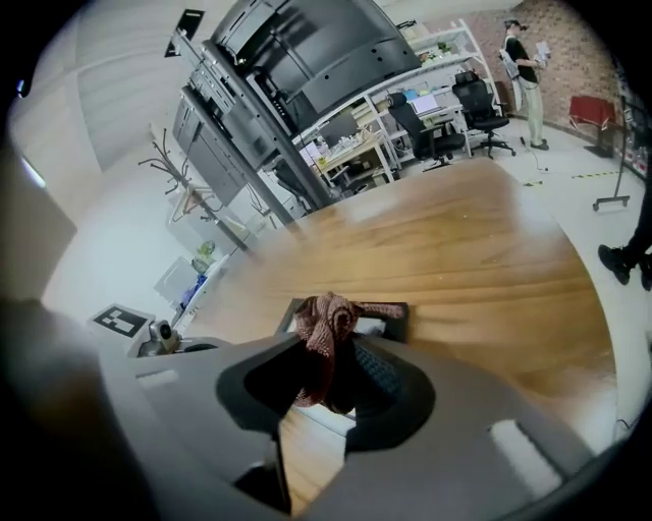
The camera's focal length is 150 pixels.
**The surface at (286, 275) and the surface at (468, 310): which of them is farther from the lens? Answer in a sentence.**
Of the surface at (286, 275) and the surface at (468, 310), the one sitting further away is the surface at (286, 275).

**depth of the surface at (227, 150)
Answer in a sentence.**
From the viewpoint of this photo, the surface at (227, 150) is 17.7 inches away.

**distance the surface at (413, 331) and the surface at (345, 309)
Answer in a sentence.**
The surface at (413, 331) and the surface at (345, 309) are 2.8 inches apart.

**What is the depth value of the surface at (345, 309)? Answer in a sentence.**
Measured from the camera, the surface at (345, 309) is 3.8 inches away.

